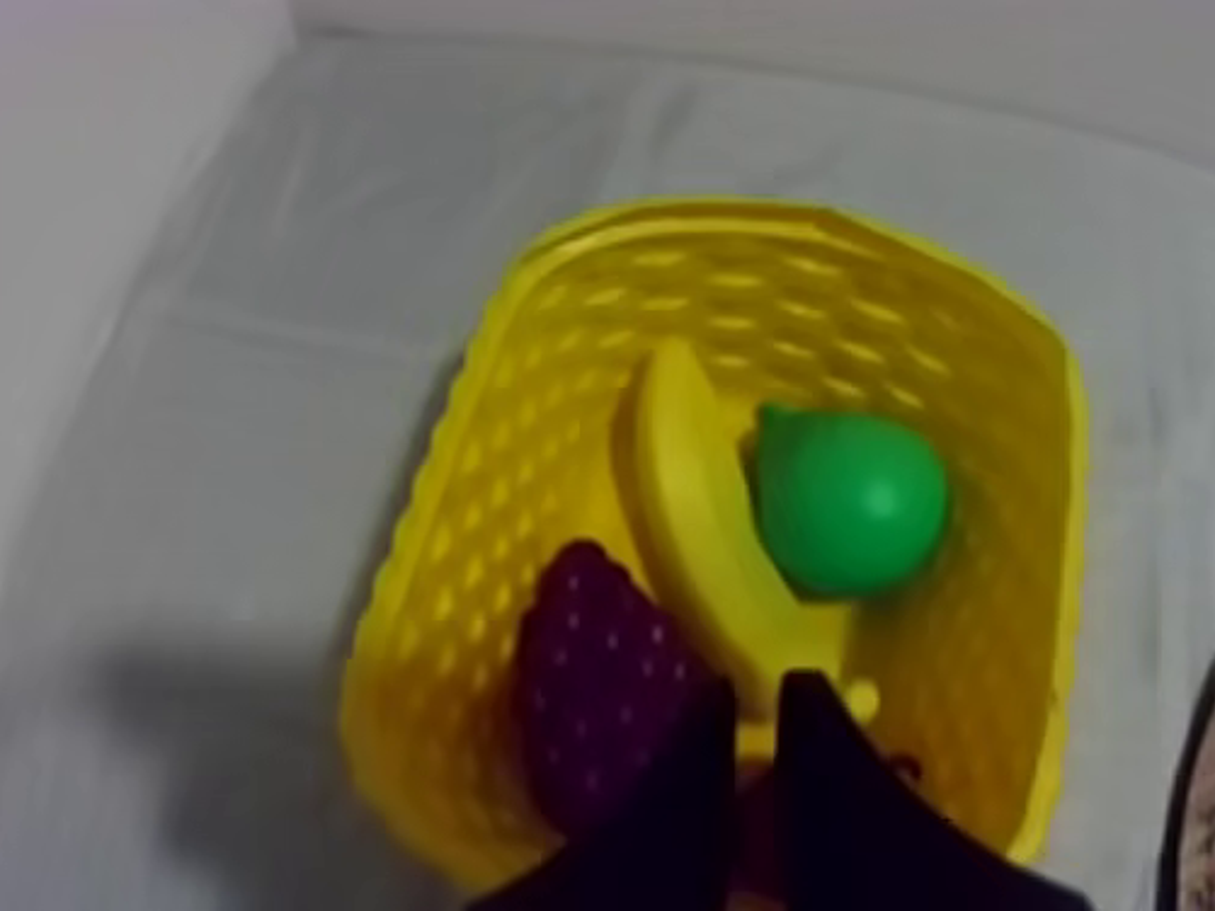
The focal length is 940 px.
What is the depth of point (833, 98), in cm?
50.7
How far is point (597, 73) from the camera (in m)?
0.510
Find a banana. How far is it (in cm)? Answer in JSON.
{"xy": [765, 633], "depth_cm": 33.4}
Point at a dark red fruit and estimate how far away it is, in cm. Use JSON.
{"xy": [612, 672], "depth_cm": 30.4}
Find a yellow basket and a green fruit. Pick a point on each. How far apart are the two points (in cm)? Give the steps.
Yellow basket: at (833, 313), depth ≈ 35.7 cm
Green fruit: at (850, 468), depth ≈ 34.3 cm
Offset across the image ≈ 6.0 cm
Depth offset = 35.7 − 34.3 = 1.4 cm
Total distance = √(offset across the image² + depth offset²) = √(6.0² + 1.4²) = 6.2 cm
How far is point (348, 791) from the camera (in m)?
0.329
